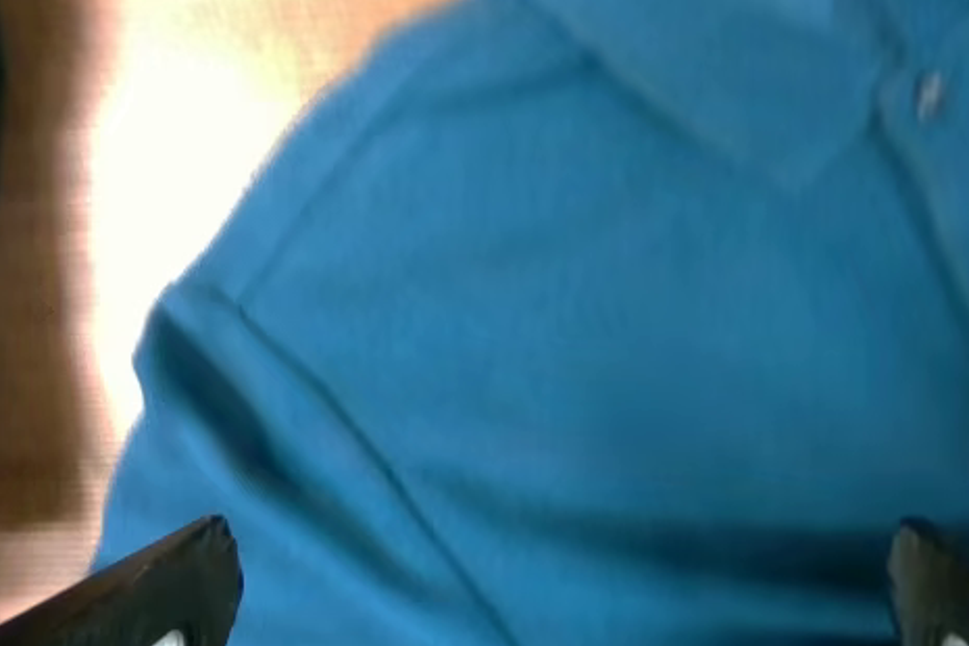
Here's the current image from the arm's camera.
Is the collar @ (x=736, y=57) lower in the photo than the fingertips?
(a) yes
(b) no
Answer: (b) no
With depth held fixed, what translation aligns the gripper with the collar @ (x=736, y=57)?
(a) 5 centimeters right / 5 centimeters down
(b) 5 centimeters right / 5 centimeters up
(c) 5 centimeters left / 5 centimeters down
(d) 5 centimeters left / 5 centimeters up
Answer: (b) 5 centimeters right / 5 centimeters up
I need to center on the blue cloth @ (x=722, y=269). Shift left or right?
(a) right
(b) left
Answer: (a) right
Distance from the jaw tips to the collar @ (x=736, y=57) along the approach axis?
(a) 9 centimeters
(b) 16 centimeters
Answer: (b) 16 centimeters
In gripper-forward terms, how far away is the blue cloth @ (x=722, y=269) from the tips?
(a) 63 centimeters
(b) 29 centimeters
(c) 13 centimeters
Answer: (c) 13 centimeters
